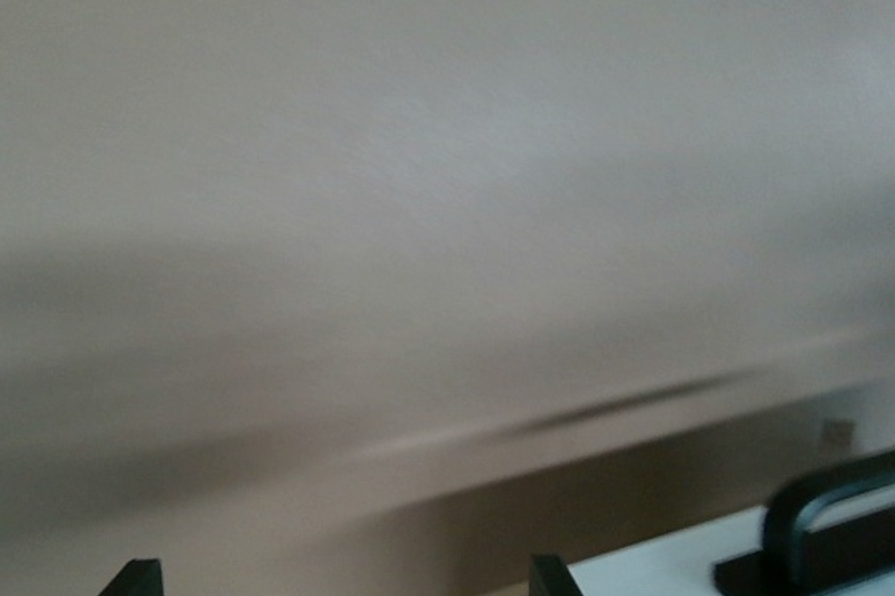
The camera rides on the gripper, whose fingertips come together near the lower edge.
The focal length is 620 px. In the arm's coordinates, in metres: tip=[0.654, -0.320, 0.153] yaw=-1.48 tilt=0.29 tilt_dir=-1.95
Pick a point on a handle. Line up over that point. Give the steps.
Handle: pixel (796, 504)
Spot straight below the gripper: (287, 395)
Error right in the picture ≈ 0.205 m
Error up in the picture ≈ -0.037 m
Picture right, in the arm's axes = (cos(yaw), sin(yaw)) = (cos(-1.48), sin(-1.48)) = (0.091, -0.996)
Picture up, in the arm's axes = (-sin(yaw), cos(yaw)) = (0.996, 0.091)
Move = error right × picture right + error up × picture up = 0.205 × (0.091, -0.996) + (-0.037) × (0.996, 0.091) = (-0.018, -0.208) m
New position = tip + move = (0.654, -0.320) + (-0.018, -0.208) = (0.636, -0.528) m
Distance to move = √((-0.018)² + (-0.208)²) = 0.209 m
Already lined up (within 0.02 m)? 0.209 ≥ 0.02, so no
